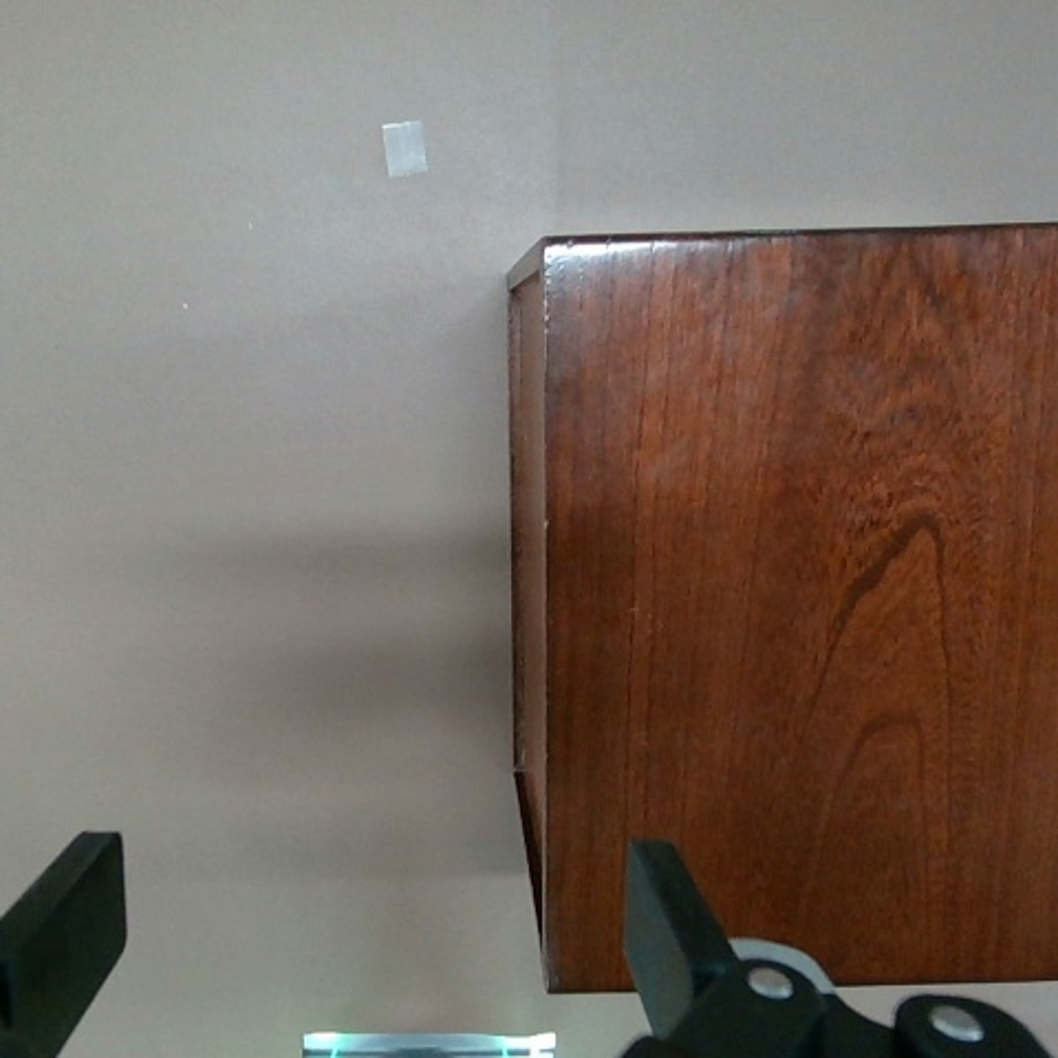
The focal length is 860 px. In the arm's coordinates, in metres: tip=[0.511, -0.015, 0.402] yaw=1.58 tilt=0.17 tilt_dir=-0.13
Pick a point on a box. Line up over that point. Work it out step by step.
Box: at (818, 574)
Where the gripper would land: (427, 479)
Error right in the image ~ 0.165 m
Error up in the image ~ -0.004 m
Image right, in the arm's axes = (cos(yaw), sin(yaw)) = (cos(1.58), sin(1.58)) = (-0.009, 1.000)
Image up, in the arm's axes = (-sin(yaw), cos(yaw)) = (-1.000, -0.009)
Move = error right * image right + error up * image up = 0.165 * (-0.009, 1.000) + (-0.004) * (-1.000, -0.009) = (0.003, 0.165) m
Target = tip + move = (0.511, -0.015) + (0.003, 0.165) = (0.514, 0.150) m
Length of the move = sqrt(0.003**2 + 0.165**2) = 0.165 m
Lined up before moving (within 0.02 m)? 0.165 >= 0.02, so no
